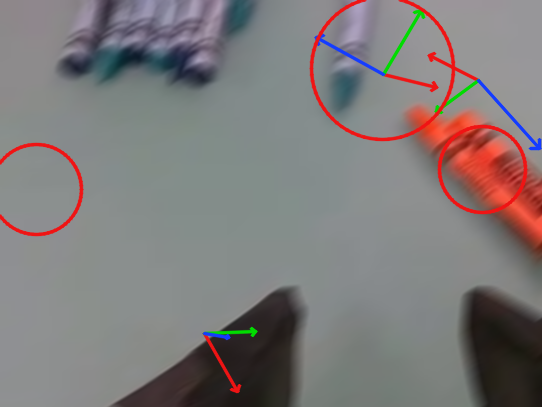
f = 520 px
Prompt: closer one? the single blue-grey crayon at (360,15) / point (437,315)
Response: Point (437,315).

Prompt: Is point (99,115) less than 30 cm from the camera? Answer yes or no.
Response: Yes.

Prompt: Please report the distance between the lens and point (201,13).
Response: Roughly 20.9 cm.

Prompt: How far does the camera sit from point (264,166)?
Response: Roughly 17.9 cm.

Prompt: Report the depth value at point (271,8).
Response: Roughly 21.7 cm.

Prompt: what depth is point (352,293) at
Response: Roughly 15.2 cm.

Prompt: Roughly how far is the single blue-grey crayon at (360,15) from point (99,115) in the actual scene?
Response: Roughly 10.6 cm.

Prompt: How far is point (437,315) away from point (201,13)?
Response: Roughly 14.6 cm.

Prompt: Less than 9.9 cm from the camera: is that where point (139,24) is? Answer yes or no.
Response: No.

